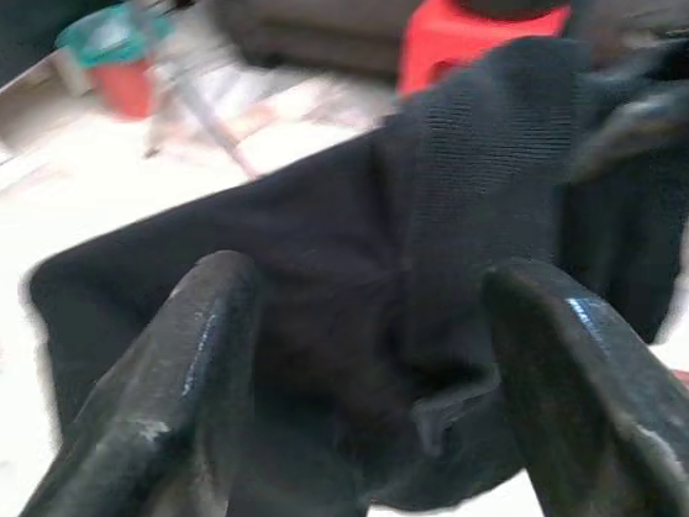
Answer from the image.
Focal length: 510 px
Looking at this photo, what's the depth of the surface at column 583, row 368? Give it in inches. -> The depth is 2.5 inches.
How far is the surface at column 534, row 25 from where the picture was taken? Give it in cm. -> Its depth is about 90.8 centimetres.
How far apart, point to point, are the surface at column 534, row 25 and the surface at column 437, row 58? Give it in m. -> About 0.185 metres, straight-line.
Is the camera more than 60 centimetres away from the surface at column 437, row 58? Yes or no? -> Yes
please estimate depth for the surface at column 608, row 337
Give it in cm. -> It's about 6.7 centimetres away.
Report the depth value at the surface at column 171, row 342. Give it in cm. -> The camera is 6.5 centimetres from the surface at column 171, row 342.
